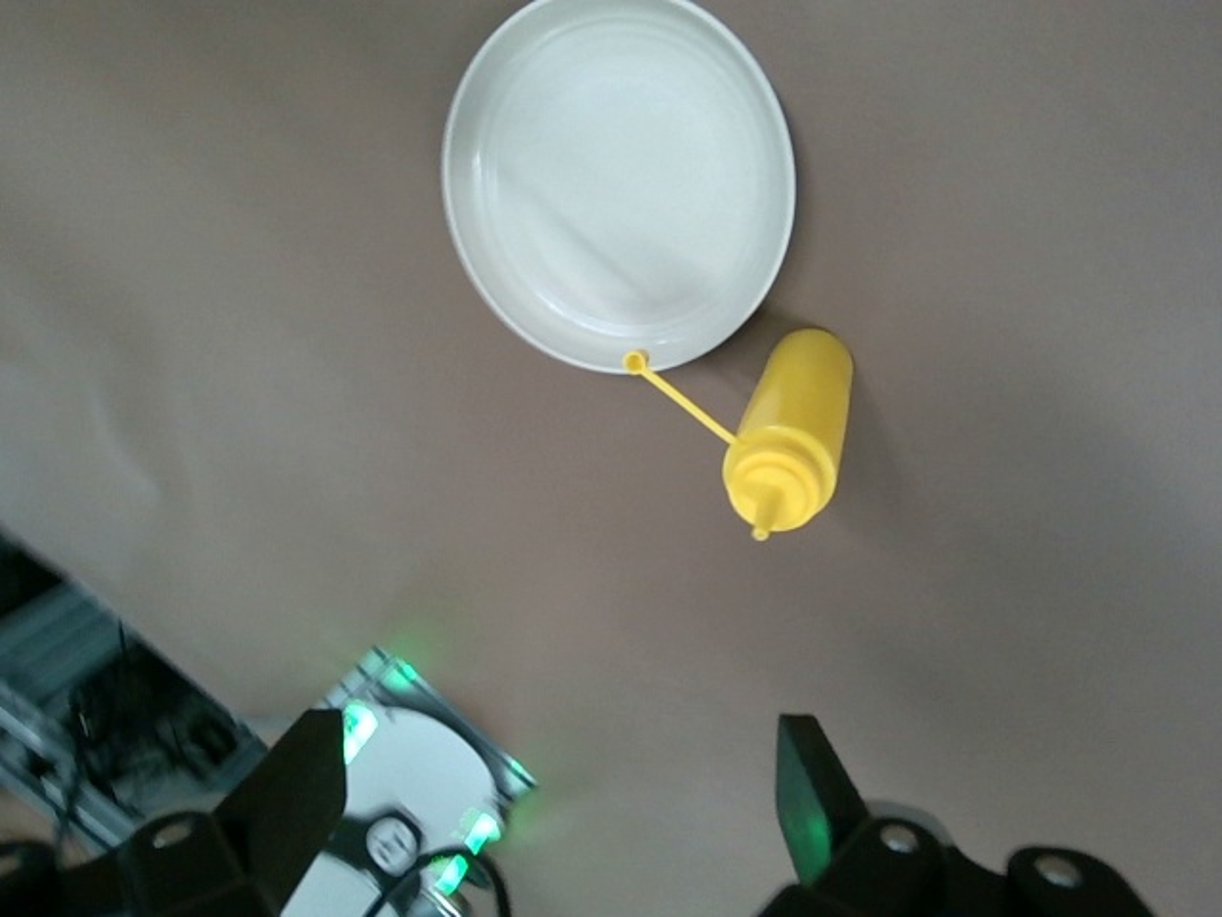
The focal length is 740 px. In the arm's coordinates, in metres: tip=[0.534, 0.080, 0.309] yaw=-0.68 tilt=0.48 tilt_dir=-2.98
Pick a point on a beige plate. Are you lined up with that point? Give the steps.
Beige plate: at (621, 182)
Spot straight below the gripper: (765, 333)
Offset right in the picture ~ -0.086 m
Offset up in the picture ~ 0.081 m
Picture right, in the arm's axes = (cos(yaw), sin(yaw)) = (cos(-0.68), sin(-0.68)) = (0.778, -0.629)
Picture up, in the arm's axes = (-sin(yaw), cos(yaw)) = (0.629, 0.778)
Move = offset right * picture right + offset up * picture up = -0.086 * (0.778, -0.629) + 0.081 * (0.629, 0.778) = (-0.016, 0.117) m
New position = tip + move = (0.534, 0.080) + (-0.016, 0.117) = (0.518, 0.197) m
Length of the move = sqrt((-0.016)**2 + 0.117**2) = 0.118 m
Lined up (within 0.02 m)? 0.118 >= 0.02, so no
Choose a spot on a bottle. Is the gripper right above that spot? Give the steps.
Bottle: at (793, 430)
Spot straight below the gripper: (765, 333)
Offset right in the picture ~ 0.030 m
Offset up in the picture ~ 0.000 m
Picture right, in the arm's axes = (cos(yaw), sin(yaw)) = (cos(-0.68), sin(-0.68)) = (0.778, -0.629)
Picture up, in the arm's axes = (-sin(yaw), cos(yaw)) = (0.629, 0.778)
Move = offset right * picture right + offset up * picture up = 0.030 * (0.778, -0.629) + 0.000 * (0.629, 0.778) = (0.023, -0.019) m
New position = tip + move = (0.534, 0.080) + (0.023, -0.019) = (0.557, 0.061) m
Length of the move = sqrt(0.023**2 + (-0.019)**2) = 0.030 m
Lined up (within 0.02 m)? 0.030 >= 0.02, so no
